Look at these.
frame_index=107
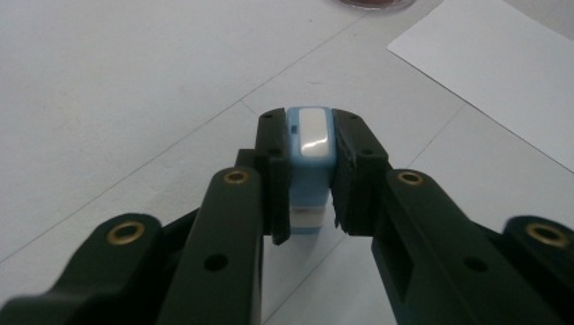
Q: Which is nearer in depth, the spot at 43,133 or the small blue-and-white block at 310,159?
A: the small blue-and-white block at 310,159
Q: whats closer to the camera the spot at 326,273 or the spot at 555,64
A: the spot at 326,273
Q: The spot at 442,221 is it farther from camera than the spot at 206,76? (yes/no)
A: no
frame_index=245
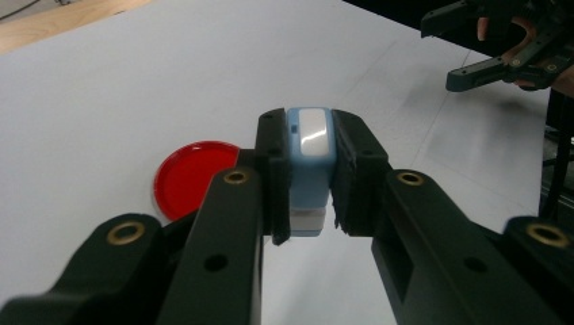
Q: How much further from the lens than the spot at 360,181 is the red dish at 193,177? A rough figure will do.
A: 13 cm
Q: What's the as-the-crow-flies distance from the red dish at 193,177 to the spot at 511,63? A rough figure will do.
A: 27 cm
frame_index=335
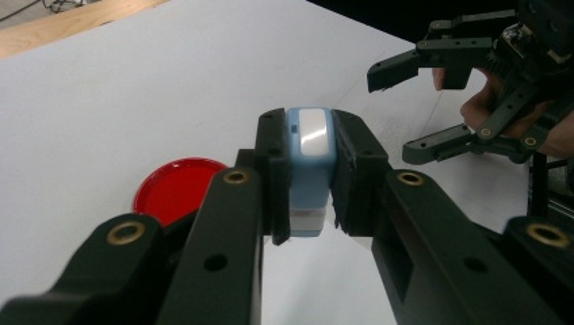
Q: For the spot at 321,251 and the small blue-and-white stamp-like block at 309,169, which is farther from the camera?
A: the spot at 321,251
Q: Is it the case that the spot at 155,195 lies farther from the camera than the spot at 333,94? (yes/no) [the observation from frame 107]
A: no
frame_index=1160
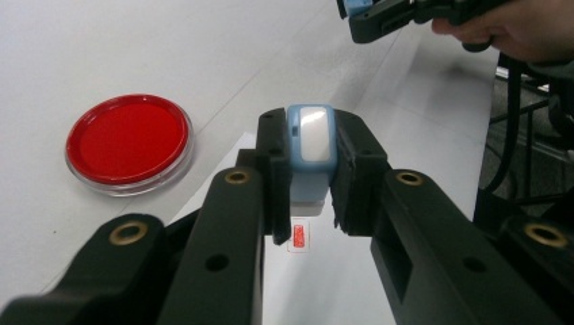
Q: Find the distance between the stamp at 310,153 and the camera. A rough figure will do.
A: 8 cm
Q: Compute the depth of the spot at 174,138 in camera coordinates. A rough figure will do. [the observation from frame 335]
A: 26 cm
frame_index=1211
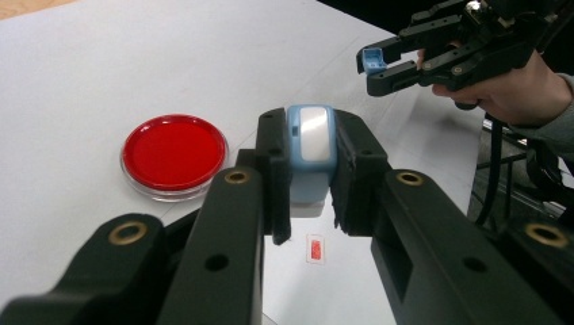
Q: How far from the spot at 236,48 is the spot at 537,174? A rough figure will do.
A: 82 cm
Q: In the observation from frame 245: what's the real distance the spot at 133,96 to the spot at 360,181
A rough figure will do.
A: 26 cm
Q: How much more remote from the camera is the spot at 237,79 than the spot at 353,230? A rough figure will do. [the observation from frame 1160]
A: 17 cm
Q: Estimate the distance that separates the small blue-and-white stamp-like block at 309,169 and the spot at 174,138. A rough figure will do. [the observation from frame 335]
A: 19 cm
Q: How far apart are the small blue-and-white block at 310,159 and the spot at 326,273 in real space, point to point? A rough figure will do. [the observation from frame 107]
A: 5 cm
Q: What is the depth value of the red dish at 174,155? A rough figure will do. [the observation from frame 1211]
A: 22 cm
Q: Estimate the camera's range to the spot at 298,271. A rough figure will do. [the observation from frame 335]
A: 20 cm
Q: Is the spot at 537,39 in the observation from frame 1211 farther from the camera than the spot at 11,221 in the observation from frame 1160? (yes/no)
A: yes
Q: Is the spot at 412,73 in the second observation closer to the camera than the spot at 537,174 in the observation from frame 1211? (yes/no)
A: yes
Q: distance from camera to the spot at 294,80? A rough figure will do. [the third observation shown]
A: 34 cm
